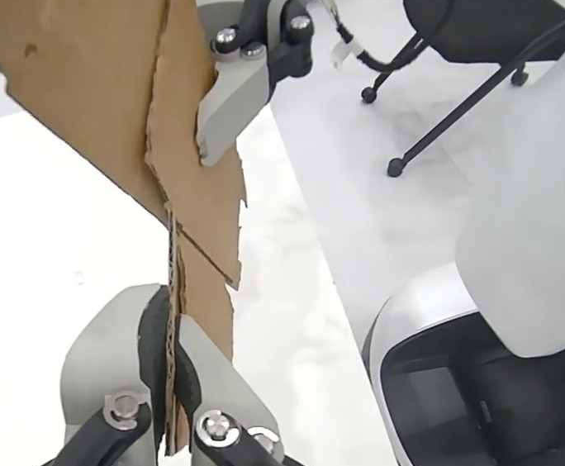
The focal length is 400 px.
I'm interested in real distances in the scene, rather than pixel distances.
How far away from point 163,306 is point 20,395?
1.096ft

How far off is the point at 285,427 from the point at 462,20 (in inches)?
55.23

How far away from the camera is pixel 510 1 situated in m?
1.447

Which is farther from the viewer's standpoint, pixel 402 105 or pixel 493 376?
pixel 402 105

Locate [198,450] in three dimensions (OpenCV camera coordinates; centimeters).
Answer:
(-1.7, 4.7, 7.9)

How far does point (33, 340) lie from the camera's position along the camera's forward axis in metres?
0.371

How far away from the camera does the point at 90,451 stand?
0.066 metres

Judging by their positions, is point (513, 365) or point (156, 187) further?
point (513, 365)

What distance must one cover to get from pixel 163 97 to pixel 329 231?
1.292 meters

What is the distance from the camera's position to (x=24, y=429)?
11.99 inches

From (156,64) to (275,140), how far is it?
0.489 meters

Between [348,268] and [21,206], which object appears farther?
[348,268]

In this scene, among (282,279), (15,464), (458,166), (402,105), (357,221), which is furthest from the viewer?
(402,105)

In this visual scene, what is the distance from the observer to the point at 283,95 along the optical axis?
76.06 inches

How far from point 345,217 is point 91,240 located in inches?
41.91

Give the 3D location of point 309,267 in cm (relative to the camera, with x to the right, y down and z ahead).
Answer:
(2.9, 3.7, 45.2)

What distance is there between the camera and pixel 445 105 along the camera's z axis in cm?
187.0

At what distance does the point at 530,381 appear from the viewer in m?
0.778

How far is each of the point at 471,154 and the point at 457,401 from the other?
1088 mm

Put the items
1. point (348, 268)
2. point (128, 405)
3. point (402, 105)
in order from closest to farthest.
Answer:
point (128, 405)
point (348, 268)
point (402, 105)

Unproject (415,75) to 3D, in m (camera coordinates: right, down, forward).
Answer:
(0.541, -0.648, 2.017)

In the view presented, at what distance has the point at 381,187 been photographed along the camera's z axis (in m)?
1.545

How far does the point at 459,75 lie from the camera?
2.014 meters
